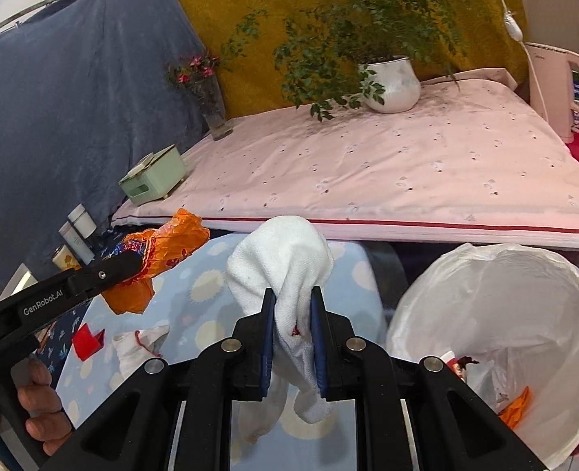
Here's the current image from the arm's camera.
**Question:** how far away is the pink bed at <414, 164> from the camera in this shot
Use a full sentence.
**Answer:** By my estimate, the pink bed at <414, 164> is 0.345 m from the camera.

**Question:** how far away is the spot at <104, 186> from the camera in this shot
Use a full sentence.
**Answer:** By my estimate, the spot at <104, 186> is 0.834 m from the camera.

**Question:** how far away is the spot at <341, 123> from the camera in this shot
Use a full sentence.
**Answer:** By my estimate, the spot at <341, 123> is 0.592 m from the camera.

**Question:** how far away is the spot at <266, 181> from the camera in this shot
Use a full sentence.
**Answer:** By my estimate, the spot at <266, 181> is 0.469 m from the camera.

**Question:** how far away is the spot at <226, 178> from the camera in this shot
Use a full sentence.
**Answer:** By my estimate, the spot at <226, 178> is 0.590 m from the camera.

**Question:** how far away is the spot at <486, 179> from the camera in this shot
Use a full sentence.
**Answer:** By my estimate, the spot at <486, 179> is 0.260 m from the camera.

